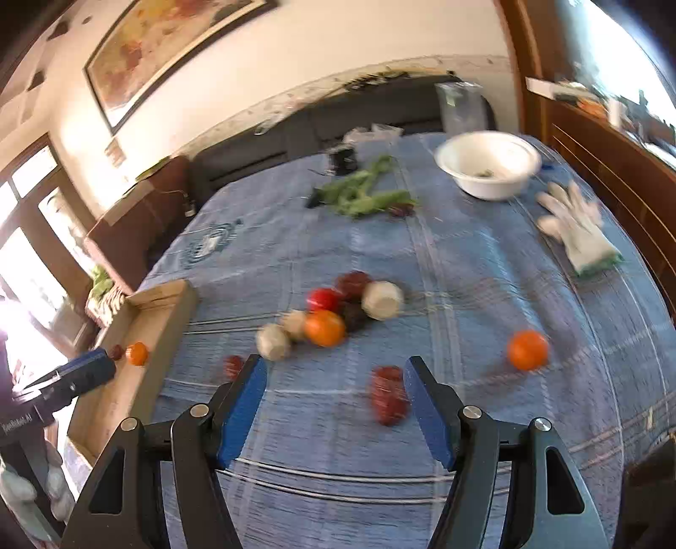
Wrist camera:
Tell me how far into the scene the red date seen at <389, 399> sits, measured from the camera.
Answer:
0.162 meters
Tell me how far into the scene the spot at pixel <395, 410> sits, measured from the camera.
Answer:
0.157 meters
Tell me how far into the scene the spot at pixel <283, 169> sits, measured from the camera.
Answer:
0.633 meters
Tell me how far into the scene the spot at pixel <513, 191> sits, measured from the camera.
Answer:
0.260 meters
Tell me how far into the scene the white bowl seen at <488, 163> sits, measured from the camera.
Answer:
0.314 meters
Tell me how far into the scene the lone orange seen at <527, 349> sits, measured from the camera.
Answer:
0.142 meters
